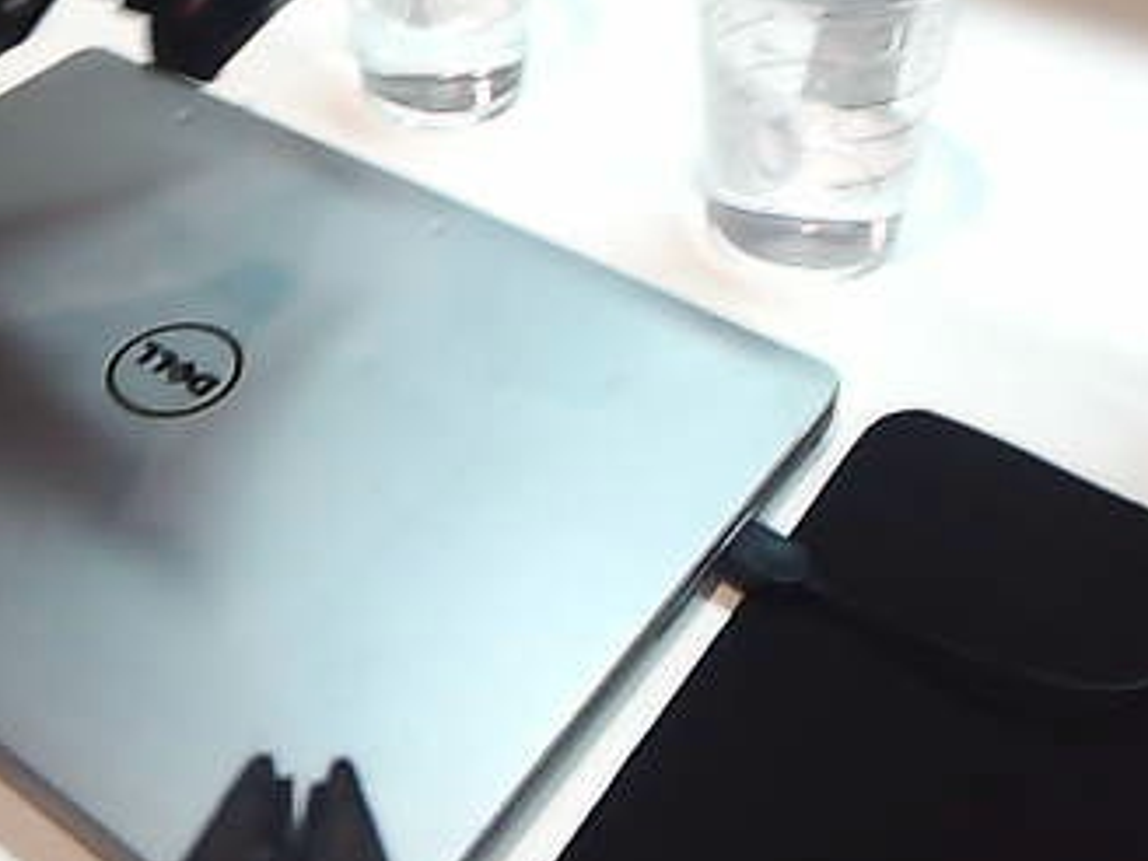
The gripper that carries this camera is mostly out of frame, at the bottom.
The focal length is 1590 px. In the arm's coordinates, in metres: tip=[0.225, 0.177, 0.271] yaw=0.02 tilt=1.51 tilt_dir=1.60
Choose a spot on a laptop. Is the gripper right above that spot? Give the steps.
Laptop: at (267, 498)
Going straight down, the gripper lands: below the image
Offset right in the image ≈ -0.051 m
Offset up in the image ≈ 0.249 m
Image right, in the arm's axes = (cos(yaw), sin(yaw)) = (cos(0.02), sin(0.02)) = (1.000, 0.020)
Image up, in the arm's axes = (-sin(yaw), cos(yaw)) = (-0.020, 1.000)
Move = offset right × image right + offset up × image up = -0.051 × (1.000, 0.020) + 0.249 × (-0.020, 1.000) = (-0.056, 0.248) m
Goal = tip + move = (0.225, 0.177) + (-0.056, 0.248) = (0.169, 0.425) m
Length of the move = √((-0.056)² + 0.248²) = 0.254 m
Lined up (within 0.02 m)? 0.254 ≥ 0.02, so no
